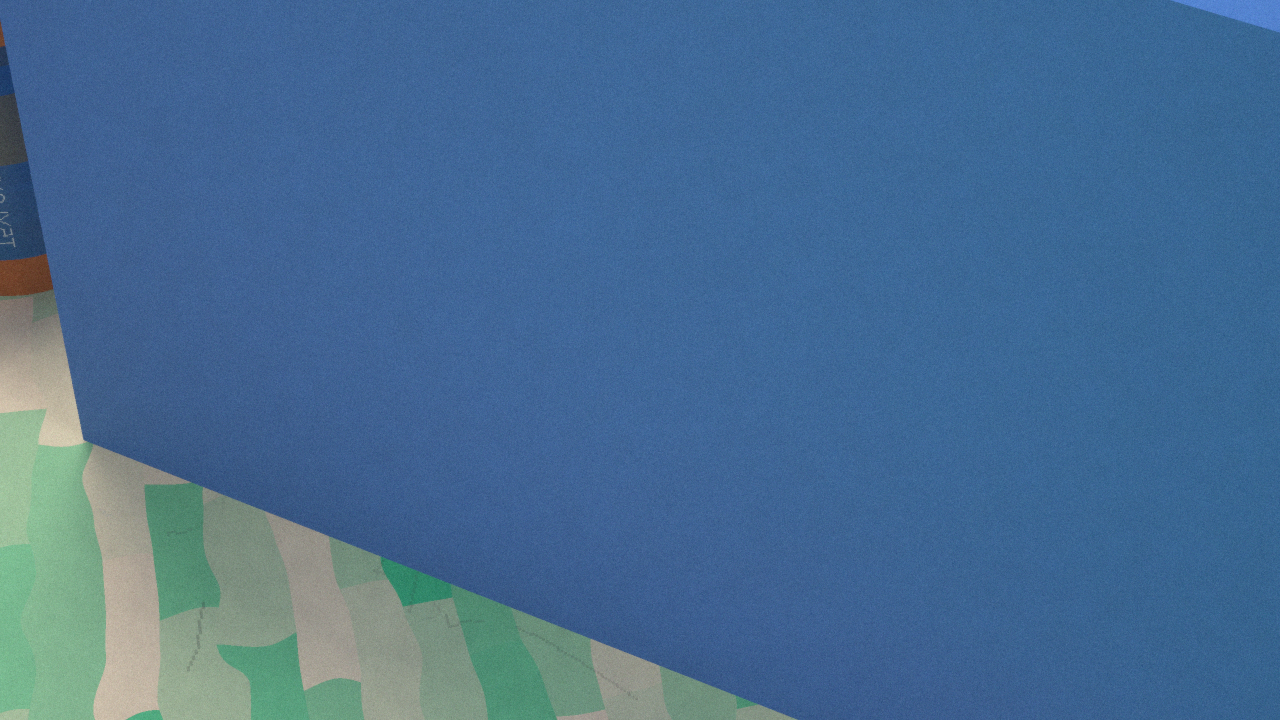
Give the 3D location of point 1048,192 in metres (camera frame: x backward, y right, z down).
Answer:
(-0.248, 0.073, -0.030)

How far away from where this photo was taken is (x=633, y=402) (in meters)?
0.318

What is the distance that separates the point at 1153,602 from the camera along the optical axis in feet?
0.990

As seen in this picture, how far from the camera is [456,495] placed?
1.188 feet

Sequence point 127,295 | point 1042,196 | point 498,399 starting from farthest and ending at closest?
1. point 127,295
2. point 498,399
3. point 1042,196

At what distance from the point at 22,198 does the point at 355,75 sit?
186 mm

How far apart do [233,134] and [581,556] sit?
0.136m

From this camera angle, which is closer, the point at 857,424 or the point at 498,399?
the point at 857,424

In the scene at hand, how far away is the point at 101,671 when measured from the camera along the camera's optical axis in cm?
35.4

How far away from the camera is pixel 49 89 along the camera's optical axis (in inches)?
12.56

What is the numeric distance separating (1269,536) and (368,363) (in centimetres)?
20.5

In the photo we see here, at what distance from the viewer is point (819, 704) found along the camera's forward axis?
1.198 ft

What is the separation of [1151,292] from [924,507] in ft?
0.250

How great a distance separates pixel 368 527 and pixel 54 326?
0.437ft

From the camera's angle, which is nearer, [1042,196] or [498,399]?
[1042,196]

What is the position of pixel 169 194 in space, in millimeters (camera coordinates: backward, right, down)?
(-327, -111, -39)

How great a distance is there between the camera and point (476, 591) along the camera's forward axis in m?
0.386

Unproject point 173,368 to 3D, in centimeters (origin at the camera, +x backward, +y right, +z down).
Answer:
(-37.0, -12.4, 0.2)

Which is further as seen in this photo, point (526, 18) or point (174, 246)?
point (174, 246)

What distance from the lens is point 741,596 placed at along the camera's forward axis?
1.143 feet

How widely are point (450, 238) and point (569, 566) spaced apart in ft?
0.337

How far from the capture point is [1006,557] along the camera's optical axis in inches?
12.15

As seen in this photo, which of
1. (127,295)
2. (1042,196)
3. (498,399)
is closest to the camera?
(1042,196)
